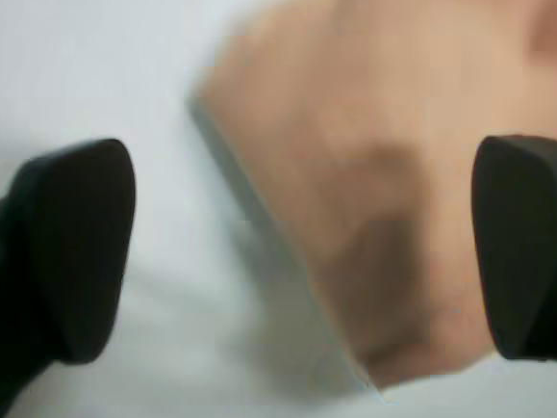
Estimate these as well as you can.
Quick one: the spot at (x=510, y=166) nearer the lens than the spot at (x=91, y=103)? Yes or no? yes
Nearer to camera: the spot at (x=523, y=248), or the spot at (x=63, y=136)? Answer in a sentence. Of the spot at (x=63, y=136) and the spot at (x=523, y=248), the one nearer the lens is the spot at (x=523, y=248).
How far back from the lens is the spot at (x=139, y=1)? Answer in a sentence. From the lens, the spot at (x=139, y=1) is about 20.8 cm away.
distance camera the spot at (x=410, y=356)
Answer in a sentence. The distance between the lens and the spot at (x=410, y=356) is 19.3 cm.
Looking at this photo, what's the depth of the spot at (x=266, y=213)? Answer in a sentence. Measured from the camera, the spot at (x=266, y=213) is 20.3 cm away.
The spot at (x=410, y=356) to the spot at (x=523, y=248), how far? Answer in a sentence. Taking depth into account, the spot at (x=410, y=356) and the spot at (x=523, y=248) are 12.4 cm apart.
